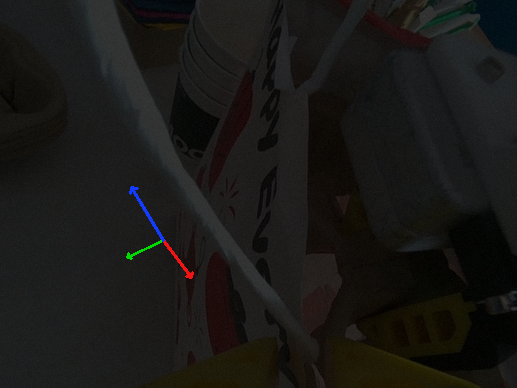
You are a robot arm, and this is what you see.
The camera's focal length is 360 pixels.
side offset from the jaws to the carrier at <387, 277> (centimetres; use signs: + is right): 4
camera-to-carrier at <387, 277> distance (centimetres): 15
